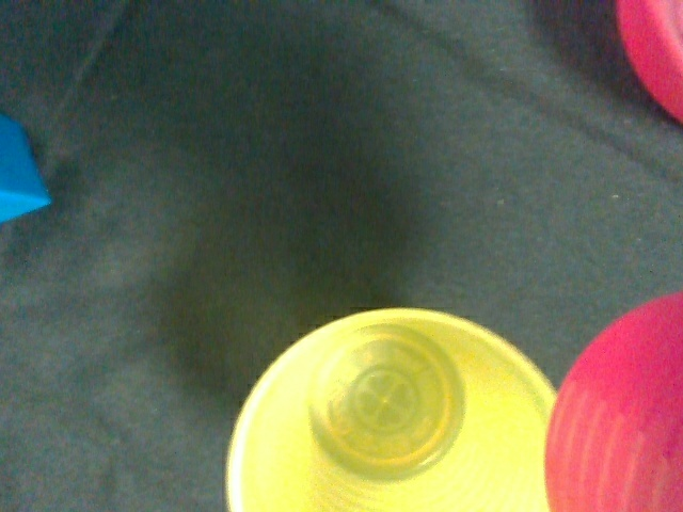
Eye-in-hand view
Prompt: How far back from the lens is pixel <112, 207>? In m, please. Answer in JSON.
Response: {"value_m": 0.227}

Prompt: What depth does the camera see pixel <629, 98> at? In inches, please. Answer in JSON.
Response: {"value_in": 8.8}

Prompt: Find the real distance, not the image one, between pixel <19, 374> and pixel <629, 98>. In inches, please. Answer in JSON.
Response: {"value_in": 9.1}

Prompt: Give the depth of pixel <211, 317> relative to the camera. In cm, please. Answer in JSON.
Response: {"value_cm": 22.7}

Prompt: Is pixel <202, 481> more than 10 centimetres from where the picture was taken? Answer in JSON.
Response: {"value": true}

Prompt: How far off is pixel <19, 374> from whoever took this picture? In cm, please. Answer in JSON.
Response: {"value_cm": 22.9}

